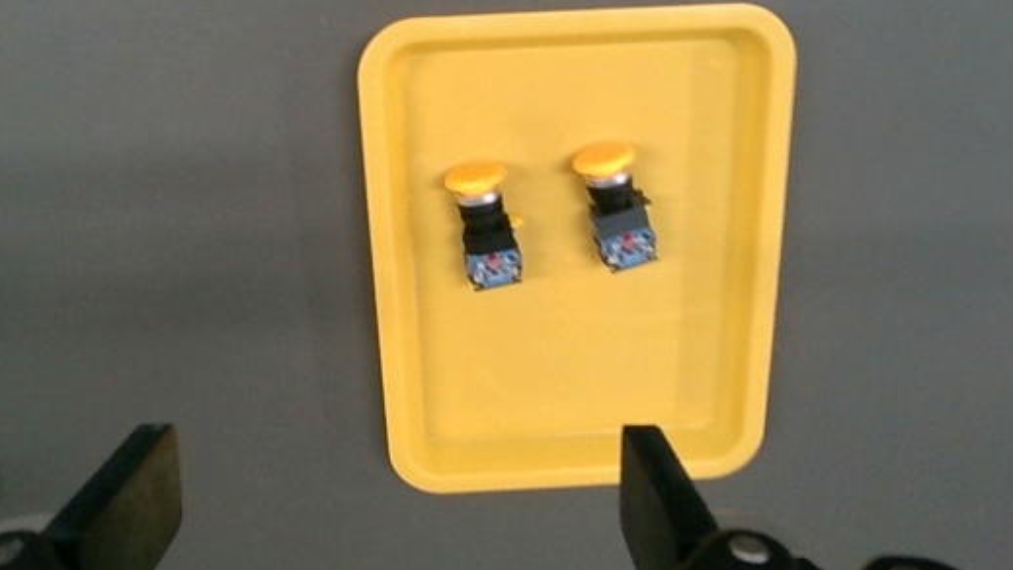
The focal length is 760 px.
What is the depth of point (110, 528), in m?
0.120
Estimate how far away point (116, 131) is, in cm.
49.7
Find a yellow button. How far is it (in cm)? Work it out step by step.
Location: (475, 178)
Edges: (445, 178), (502, 178)
Apparent size = 502 − 445 = 57 px
True size ≈ 3.7 cm
Depth = focal length × true size / apparent size = 760 × 3.7 / 57 = 49.3 cm
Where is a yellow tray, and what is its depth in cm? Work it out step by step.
Location: (514, 383)
Edges: (373, 257), (778, 239)
Apparent size = √((778 − 373)² + (257 − 239)²) = 405 px
True size ≈ 26.5 cm
Depth = focal length × true size / apparent size = 760 × 26.5 / 405 = 49.7 cm
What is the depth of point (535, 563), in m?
0.600
